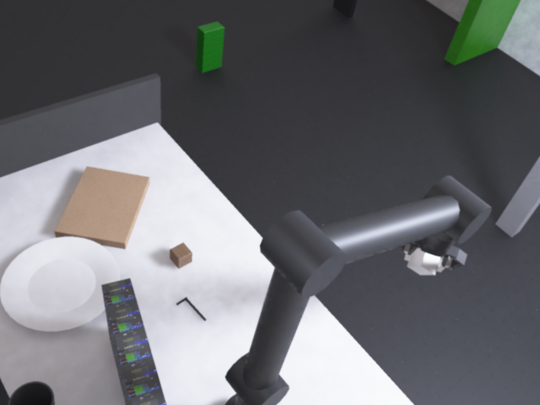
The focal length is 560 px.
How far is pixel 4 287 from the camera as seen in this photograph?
116.1 centimetres

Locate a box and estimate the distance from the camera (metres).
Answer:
(104, 207), 1.331 metres

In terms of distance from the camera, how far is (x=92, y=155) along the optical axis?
58.11 inches

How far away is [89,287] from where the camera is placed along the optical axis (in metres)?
1.201

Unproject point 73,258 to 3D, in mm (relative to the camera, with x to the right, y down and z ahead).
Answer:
(-438, 124, 1245)

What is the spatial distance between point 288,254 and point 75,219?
0.788 metres

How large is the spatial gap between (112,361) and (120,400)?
3.32 inches

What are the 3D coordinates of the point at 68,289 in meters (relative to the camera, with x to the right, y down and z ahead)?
(-0.430, 0.185, 1.191)

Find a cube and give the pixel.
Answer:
(181, 255)

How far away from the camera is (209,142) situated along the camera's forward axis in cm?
270.8

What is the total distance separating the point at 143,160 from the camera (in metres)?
1.489

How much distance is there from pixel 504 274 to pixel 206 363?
1692mm

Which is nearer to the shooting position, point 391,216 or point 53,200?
point 391,216

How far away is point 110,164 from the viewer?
1464 mm

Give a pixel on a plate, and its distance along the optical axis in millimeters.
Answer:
(58,284), 1196 millimeters

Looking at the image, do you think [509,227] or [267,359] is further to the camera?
[509,227]

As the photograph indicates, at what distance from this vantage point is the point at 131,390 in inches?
34.18

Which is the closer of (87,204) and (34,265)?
(34,265)

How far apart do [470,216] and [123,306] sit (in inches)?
23.15

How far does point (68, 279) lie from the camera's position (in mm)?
1207
